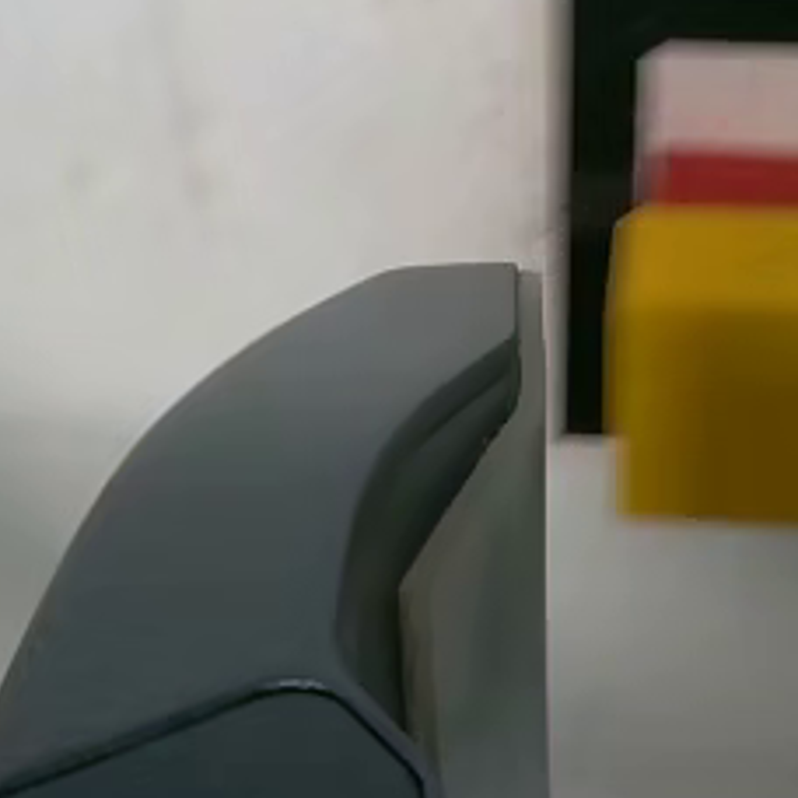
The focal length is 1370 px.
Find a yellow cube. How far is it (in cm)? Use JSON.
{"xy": [750, 313], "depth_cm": 21.2}
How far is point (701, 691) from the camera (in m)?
0.341
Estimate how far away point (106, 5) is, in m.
0.272
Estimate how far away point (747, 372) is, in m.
0.217
